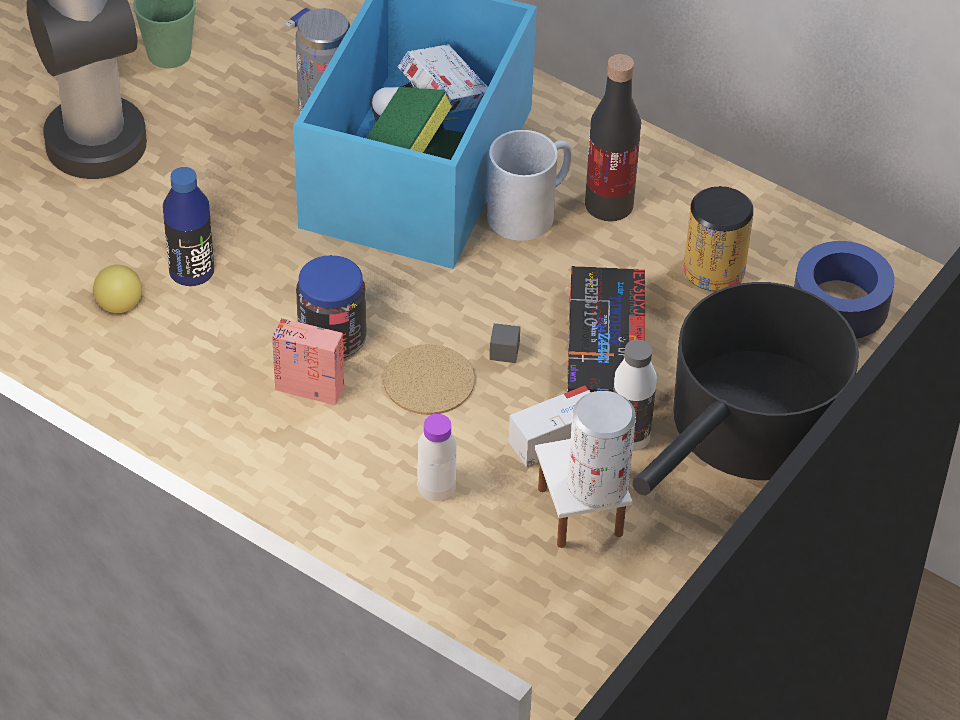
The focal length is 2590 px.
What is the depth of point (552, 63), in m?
3.778
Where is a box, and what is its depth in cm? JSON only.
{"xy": [308, 361], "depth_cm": 291.0}
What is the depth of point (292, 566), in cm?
237.9
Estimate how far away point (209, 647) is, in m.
2.586
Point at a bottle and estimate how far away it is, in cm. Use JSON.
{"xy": [188, 230], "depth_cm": 300.2}
